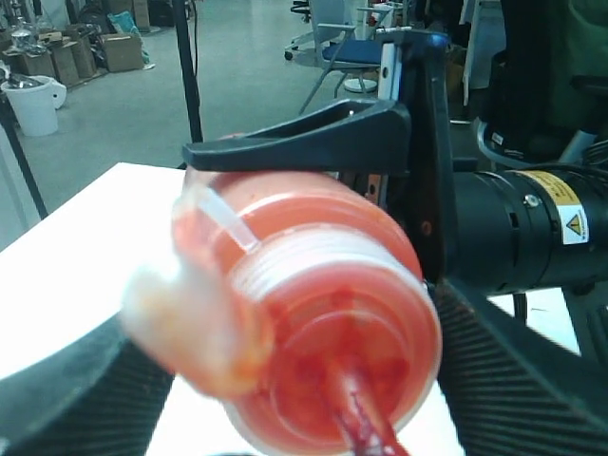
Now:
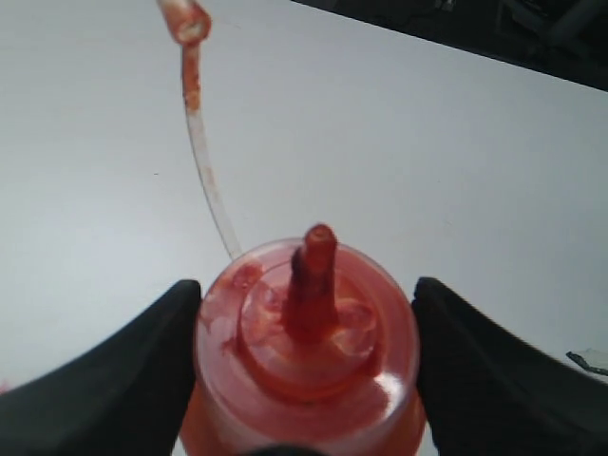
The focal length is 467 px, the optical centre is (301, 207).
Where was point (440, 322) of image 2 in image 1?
on the gripper
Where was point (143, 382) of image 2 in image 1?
on the gripper
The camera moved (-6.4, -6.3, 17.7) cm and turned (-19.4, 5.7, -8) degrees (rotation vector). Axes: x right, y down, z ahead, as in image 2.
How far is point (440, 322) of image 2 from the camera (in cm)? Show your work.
Same point in image 1: it moves with the camera, so can't triangulate
Depth ≈ 9.7 cm
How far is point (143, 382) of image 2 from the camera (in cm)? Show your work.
Same point in image 1: it moves with the camera, so can't triangulate
Depth ≈ 7.8 cm
